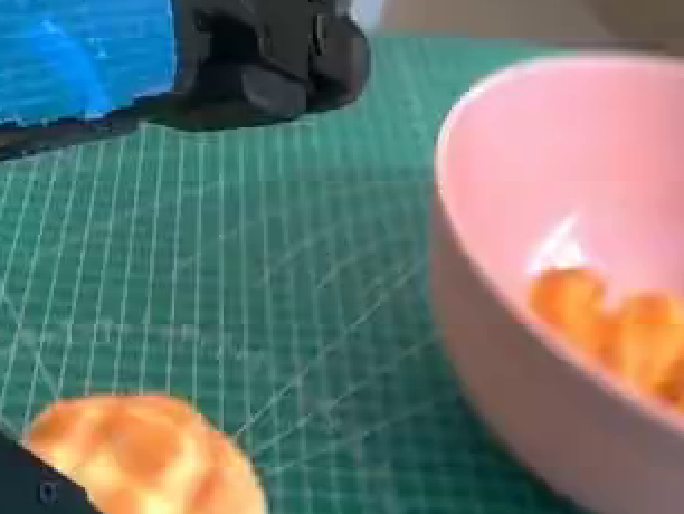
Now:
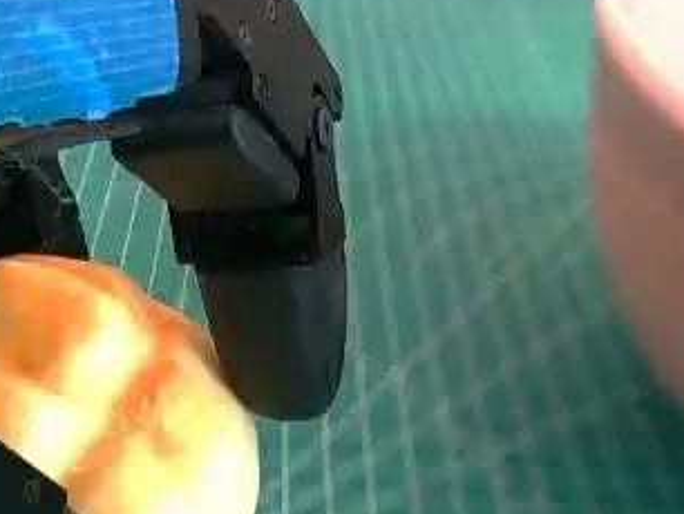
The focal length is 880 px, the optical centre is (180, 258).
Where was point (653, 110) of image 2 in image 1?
[453, 246]
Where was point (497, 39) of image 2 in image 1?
[389, 95]
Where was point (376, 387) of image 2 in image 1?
[283, 387]
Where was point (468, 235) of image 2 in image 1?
[353, 271]
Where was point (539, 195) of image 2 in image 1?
[407, 239]
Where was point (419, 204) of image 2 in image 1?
[319, 244]
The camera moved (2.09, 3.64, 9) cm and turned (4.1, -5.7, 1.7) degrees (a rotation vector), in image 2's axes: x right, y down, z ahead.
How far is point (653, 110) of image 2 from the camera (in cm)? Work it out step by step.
In image 1: (453, 246)
Lens distortion: small
Without the rotation = (453, 246) rotated by (-4.1, 5.7, -1.7) degrees = (553, 300)
Disparity in y = 300 - 110 = 190 px
Pixels from centre = 300 - 258 = 42 px
Depth = (focal length · move down - pixels from centre · move ahead) / disparity = (880 · 3.64 - 42 · 9) / 190 = (3203.2 - 378) / 190 = 2825.2 / 190 = 14.9 cm
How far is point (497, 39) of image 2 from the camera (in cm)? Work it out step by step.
In image 1: (389, 95)
Lens distortion: small
Without the rotation = (389, 95) rotated by (-4.1, 5.7, -1.7) degrees = (477, 148)
Disparity in y = 148 - 39 = 109 px
Pixels from centre = 148 - 258 = -110 px
Depth = (focal length · move down - pixels from centre · move ahead) / disparity = (880 · 3.64 - (-110) · 9) / 109 = (3203.2 - (-990)) / 109 = 4193.2 / 109 = 38.5 cm
